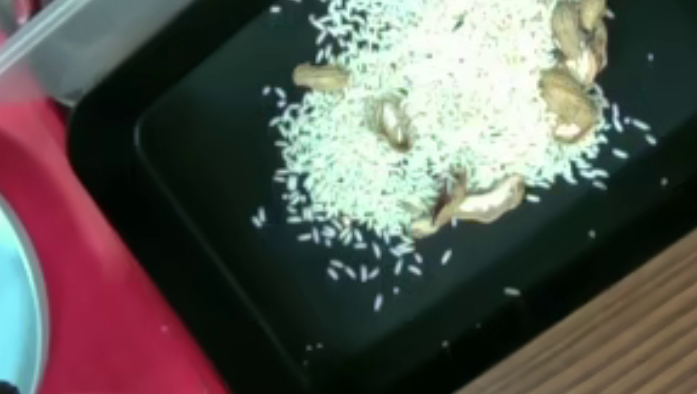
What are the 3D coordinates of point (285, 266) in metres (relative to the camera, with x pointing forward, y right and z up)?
(0.360, -0.027, -0.030)

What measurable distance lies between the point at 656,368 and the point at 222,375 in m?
0.181

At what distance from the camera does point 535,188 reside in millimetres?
326

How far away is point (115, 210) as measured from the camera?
34.2 centimetres

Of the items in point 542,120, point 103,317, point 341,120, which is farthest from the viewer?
point 103,317

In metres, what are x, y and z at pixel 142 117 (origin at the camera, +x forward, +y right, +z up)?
(0.365, -0.093, 0.037)

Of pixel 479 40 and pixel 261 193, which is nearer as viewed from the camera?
pixel 479 40

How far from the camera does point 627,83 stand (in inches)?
12.26

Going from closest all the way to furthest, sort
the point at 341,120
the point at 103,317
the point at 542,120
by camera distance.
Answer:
the point at 542,120
the point at 341,120
the point at 103,317

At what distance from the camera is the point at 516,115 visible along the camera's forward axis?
32.0 cm

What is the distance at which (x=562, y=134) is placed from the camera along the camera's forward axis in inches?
12.52

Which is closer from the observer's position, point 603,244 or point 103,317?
point 603,244

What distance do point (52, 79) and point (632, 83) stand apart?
23.3 centimetres

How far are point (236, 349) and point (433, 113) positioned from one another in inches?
5.20

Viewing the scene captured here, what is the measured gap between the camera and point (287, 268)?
0.360 metres

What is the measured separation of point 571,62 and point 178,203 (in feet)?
0.610

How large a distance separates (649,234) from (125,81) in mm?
226

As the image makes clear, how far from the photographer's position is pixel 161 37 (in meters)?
0.325

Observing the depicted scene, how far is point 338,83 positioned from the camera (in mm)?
337

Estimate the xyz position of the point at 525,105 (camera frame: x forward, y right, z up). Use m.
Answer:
(0.318, 0.073, 0.038)

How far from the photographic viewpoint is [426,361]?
0.350m

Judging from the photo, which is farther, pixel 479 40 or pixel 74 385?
pixel 74 385

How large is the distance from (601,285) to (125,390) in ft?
0.747
